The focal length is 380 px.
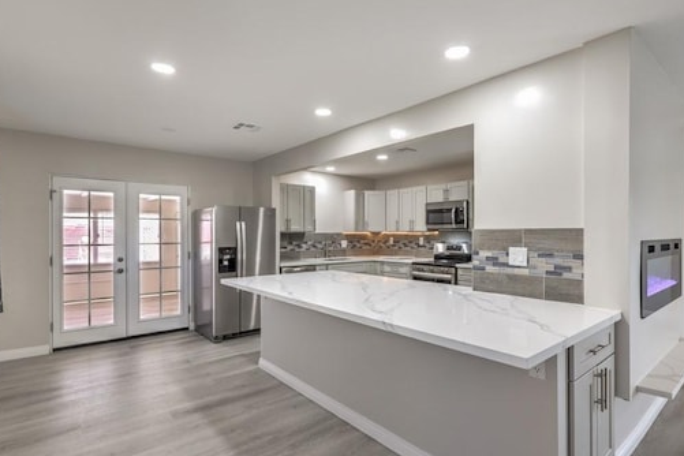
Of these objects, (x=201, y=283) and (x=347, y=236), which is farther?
(x=347, y=236)

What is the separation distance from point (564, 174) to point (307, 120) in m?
2.35

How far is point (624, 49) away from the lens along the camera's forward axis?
2164 mm

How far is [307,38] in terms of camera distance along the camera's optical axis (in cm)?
228

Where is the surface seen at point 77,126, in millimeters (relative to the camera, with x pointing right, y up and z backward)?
(-2756, 1051, -4019)

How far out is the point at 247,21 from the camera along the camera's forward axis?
2.09m

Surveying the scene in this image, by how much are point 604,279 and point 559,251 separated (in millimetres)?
293

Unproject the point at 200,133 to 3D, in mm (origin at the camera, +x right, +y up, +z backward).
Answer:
(-1575, 1044, -4287)

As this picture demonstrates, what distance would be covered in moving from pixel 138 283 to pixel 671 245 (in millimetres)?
5486

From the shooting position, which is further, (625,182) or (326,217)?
(326,217)

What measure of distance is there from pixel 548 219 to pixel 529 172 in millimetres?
335

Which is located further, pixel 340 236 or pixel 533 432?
pixel 340 236

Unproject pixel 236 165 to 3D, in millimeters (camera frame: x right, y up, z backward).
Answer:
(-1591, 929, -5827)

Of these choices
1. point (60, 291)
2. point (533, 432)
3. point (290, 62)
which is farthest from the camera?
point (60, 291)

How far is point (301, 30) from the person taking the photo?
219cm

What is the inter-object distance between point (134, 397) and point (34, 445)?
75 cm

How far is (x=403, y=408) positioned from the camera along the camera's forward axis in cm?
230

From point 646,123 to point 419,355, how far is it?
1.96 metres

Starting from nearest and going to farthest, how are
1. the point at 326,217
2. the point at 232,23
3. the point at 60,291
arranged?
the point at 232,23
the point at 60,291
the point at 326,217

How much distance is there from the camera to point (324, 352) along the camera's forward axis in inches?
116

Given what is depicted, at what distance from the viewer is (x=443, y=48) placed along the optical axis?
2376 millimetres

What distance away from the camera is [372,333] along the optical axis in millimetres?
2541

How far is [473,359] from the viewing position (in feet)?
6.44
